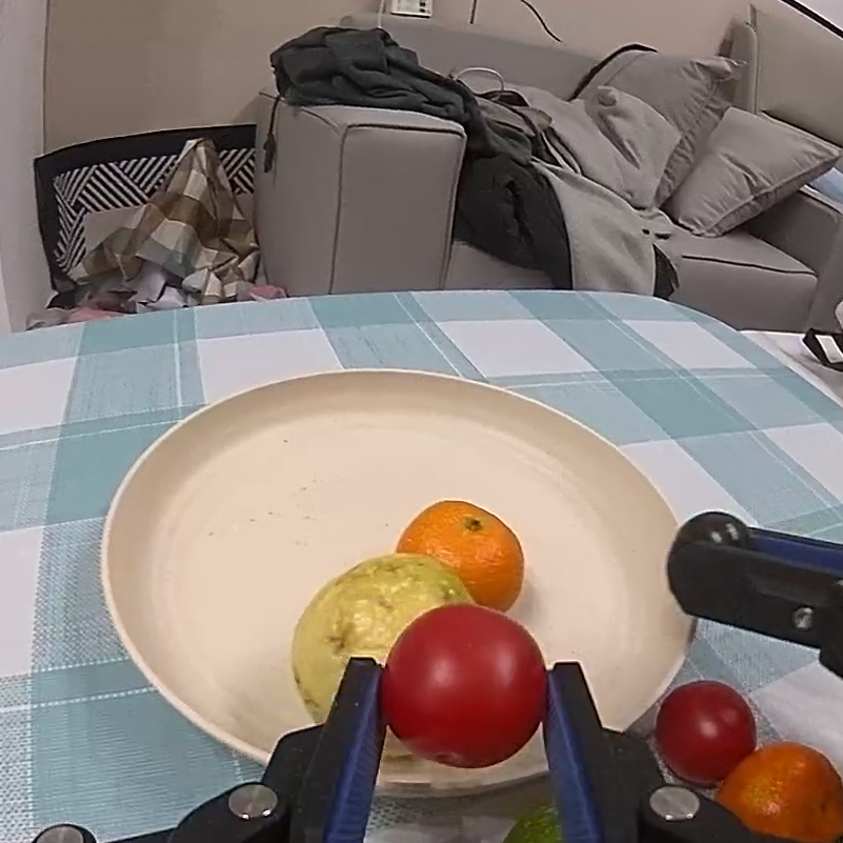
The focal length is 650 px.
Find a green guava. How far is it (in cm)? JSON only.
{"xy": [366, 620], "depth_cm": 14.4}
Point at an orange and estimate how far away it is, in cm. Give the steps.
Pixel: (463, 552)
Endpoints: (416, 514), (523, 586)
Apparent size = sqrt((523 - 416)^2 + (586 - 514)^2) = 129 px
Physical size ≈ 3.9 cm
Distance = focal length * physical size / apparent size = 650 * 3.9 / 129 = 19.7 cm
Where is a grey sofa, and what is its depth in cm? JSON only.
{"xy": [377, 188], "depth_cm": 80.3}
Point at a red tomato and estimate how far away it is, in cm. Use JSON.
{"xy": [466, 688], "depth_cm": 10.7}
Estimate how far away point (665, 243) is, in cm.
112.3
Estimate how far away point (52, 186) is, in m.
1.080
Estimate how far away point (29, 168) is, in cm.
94.9
